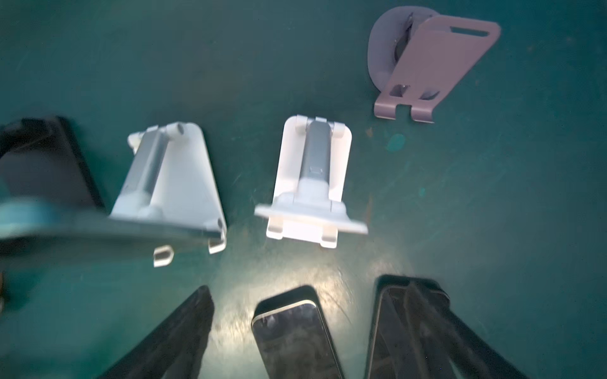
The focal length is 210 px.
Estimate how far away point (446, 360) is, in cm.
7.9
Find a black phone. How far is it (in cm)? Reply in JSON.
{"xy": [291, 334], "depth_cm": 22.3}
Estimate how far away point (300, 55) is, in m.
0.204
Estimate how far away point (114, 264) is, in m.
0.218
